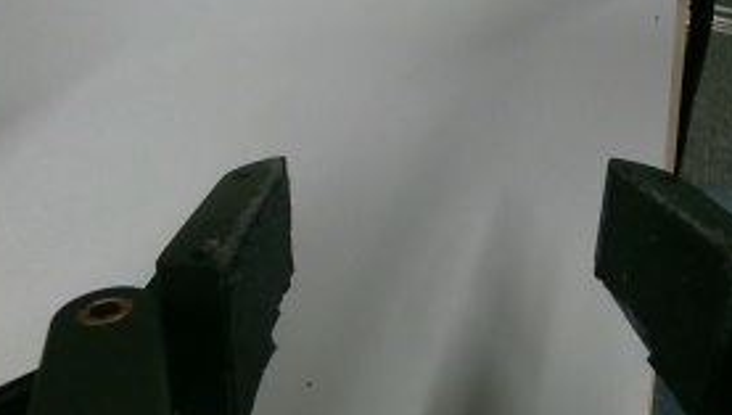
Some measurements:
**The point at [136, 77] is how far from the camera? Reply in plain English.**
The range from the camera to the point at [136, 77] is 198 millimeters.

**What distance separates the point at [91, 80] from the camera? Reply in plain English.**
The depth of the point at [91, 80] is 198 millimeters.

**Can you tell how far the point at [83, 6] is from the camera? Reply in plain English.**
The distance from the camera to the point at [83, 6] comes out to 222 millimeters.

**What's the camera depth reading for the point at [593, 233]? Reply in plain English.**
The z-distance from the camera to the point at [593, 233] is 155 millimeters.

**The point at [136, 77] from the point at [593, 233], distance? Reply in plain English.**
The 3D distance between the point at [136, 77] and the point at [593, 233] comes to 157 millimeters.

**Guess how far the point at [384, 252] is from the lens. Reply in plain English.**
Measured from the camera, the point at [384, 252] is 155 millimeters away.

